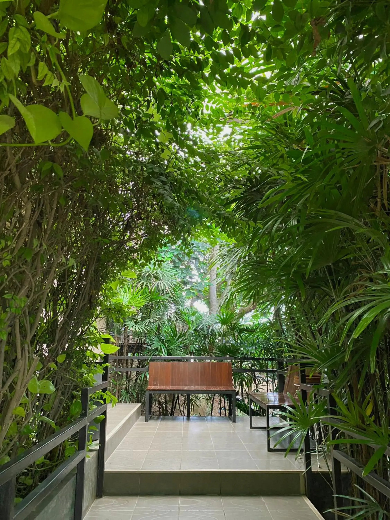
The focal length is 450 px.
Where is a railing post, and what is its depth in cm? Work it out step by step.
Location: (102, 439)
Edges: (99, 497), (107, 338)
Size in pixels = sqrt((107 - 99)**2 + (497 - 338)**2) = 159 px
True size ~ 131.4 cm
Depth = focal length * true size / size in pixels = 450 * 131.4 / 159 = 371.9 cm
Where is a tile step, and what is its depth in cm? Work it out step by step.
Location: (204, 482)
Edges: (104, 482), (303, 482)
Size in pixels = 303 - 104 = 199 px
True size ~ 170.1 cm
Depth = focal length * true size / size in pixels = 450 * 170.1 / 199 = 384.6 cm
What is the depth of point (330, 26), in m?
2.306
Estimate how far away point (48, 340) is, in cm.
284.8
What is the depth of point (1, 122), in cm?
159.3
